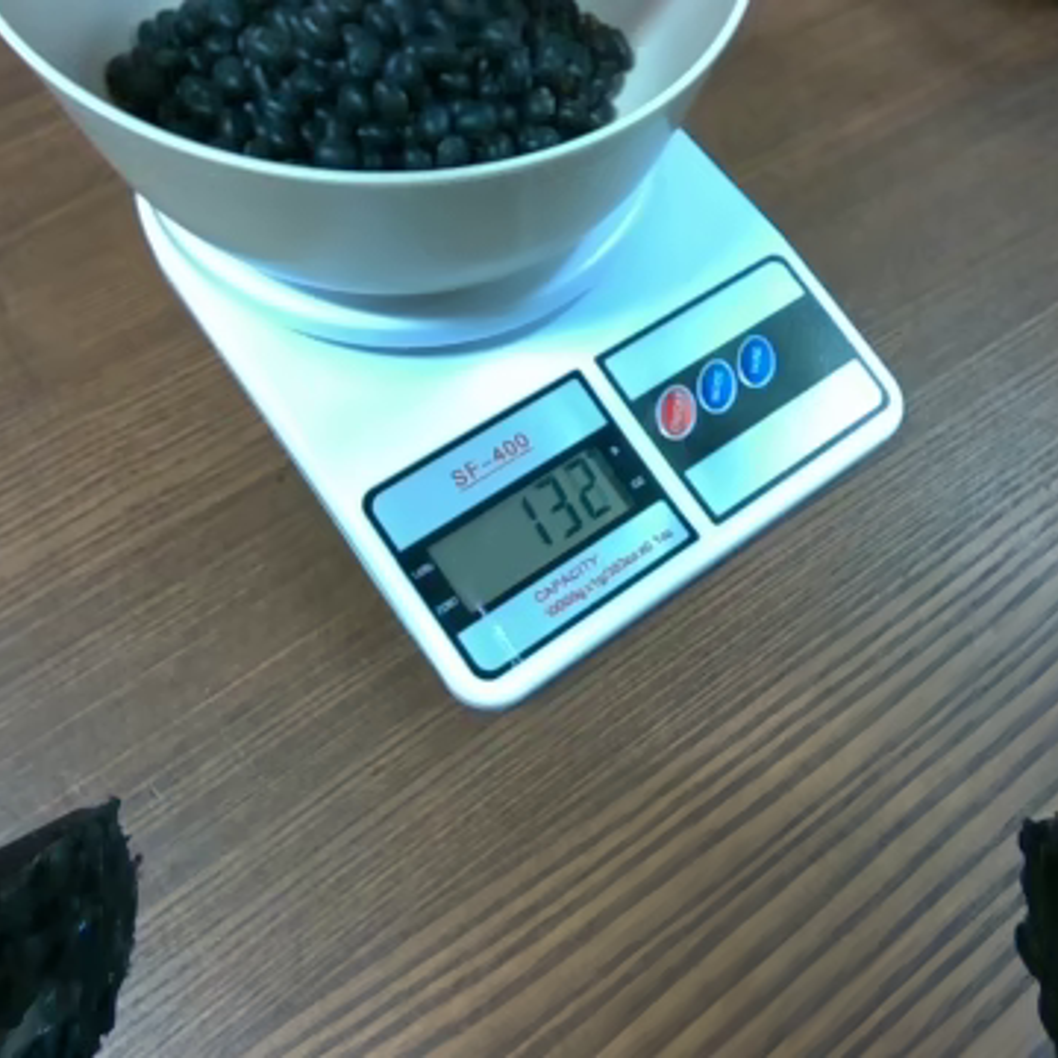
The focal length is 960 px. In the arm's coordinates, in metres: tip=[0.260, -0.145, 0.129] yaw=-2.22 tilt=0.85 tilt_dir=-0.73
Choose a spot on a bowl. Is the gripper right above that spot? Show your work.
Bowl: at (407, 230)
Going straight down, the gripper lands at: (537, 900)
Gap right in the picture ≈ -0.032 m
Gap up in the picture ≈ 0.120 m
Picture right, in the arm's axes = (cos(yaw), sin(yaw)) = (cos(-2.22), sin(-2.22)) = (-0.605, -0.797)
Picture up, in the arm's axes = (-sin(yaw), cos(yaw)) = (0.797, -0.605)
Move = gap right * picture right + gap up * picture up = -0.032 * (-0.605, -0.797) + 0.120 * (0.797, -0.605) = (0.115, -0.047) m
Goal = tip + move = (0.260, -0.145) + (0.115, -0.047) = (0.375, -0.192) m
Distance to move = sqrt(0.115^2 + (-0.047)^2) = 0.124 m
Lined up (within 0.02 m)? 0.124 >= 0.02, so no
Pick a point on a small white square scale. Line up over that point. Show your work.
Small white square scale: at (700, 221)
Going straight down, the gripper lands at: (537, 900)
Gap right in the picture ≈ 0.041 m
Gap up in the picture ≈ 0.184 m
Picture right, in the arm's axes = (cos(yaw), sin(yaw)) = (cos(-2.22), sin(-2.22)) = (-0.605, -0.797)
Picture up, in the arm's axes = (-sin(yaw), cos(yaw)) = (0.797, -0.605)
Move = gap right * picture right + gap up * picture up = 0.041 * (-0.605, -0.797) + 0.184 * (0.797, -0.605) = (0.122, -0.144) m
Goal = tip + move = (0.260, -0.145) + (0.122, -0.144) = (0.382, -0.289) m
Distance to move = sqrt(0.122^2 + (-0.144)^2) = 0.189 m
Lined up before the move (within 0.02 m)? 0.189 >= 0.02, so no
